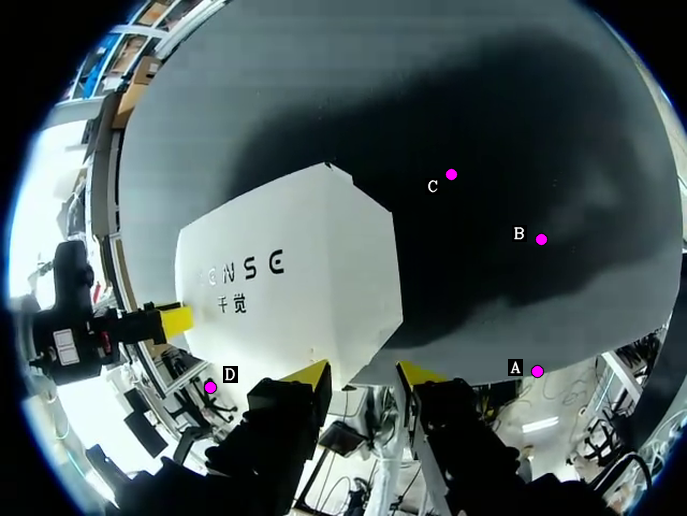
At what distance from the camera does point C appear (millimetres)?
145 millimetres
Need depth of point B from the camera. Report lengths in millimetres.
135 millimetres
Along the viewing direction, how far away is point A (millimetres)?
161 millimetres
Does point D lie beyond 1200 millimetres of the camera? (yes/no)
Yes
